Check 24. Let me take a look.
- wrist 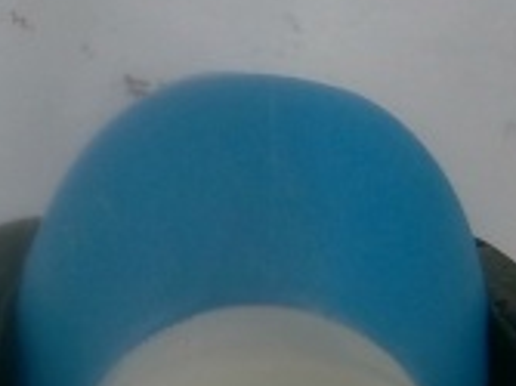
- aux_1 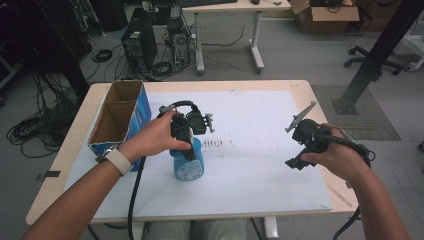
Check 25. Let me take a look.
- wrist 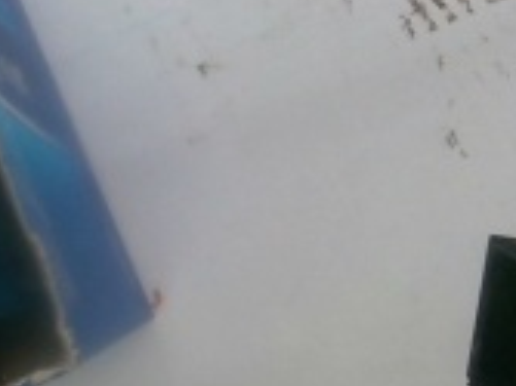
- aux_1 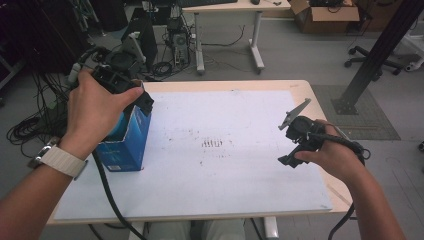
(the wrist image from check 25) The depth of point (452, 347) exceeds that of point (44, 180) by 4.7 in.
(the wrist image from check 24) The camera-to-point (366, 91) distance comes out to 8.9 in.
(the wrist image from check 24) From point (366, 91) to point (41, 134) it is 4.3 in.
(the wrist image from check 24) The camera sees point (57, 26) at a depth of 8.5 in.
